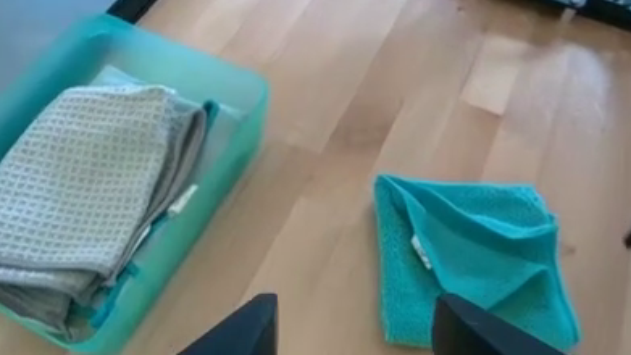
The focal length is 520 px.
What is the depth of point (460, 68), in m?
0.539
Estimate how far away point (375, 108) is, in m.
0.506
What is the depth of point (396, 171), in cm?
47.3
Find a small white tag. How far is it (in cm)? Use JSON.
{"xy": [417, 244], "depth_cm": 40.9}
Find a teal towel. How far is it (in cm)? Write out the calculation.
Position in the image: (481, 226)
Edge pixels: (381, 260), (557, 264)
Apparent size = √((557 − 381)² + (264 − 260)²) = 176 px
Physical size ≈ 14.0 cm
Distance from the camera = focal length × physical size ÷ apparent size = 520 × 14.0 ÷ 176 = 41.4 cm
